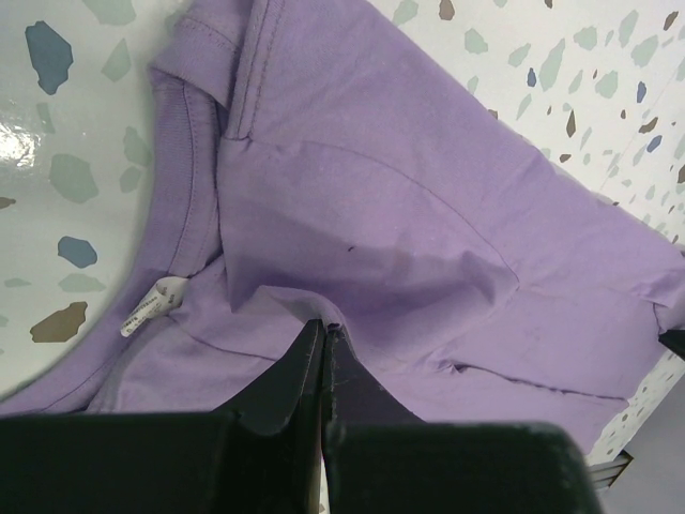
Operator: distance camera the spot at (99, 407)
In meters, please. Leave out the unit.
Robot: 0.199
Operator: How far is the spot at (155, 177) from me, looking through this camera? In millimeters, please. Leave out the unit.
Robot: 170
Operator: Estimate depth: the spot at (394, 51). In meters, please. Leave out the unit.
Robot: 0.186
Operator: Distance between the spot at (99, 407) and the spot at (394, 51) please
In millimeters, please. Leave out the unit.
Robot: 217
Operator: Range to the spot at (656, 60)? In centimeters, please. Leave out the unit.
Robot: 27.5
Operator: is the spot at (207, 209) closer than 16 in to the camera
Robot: yes
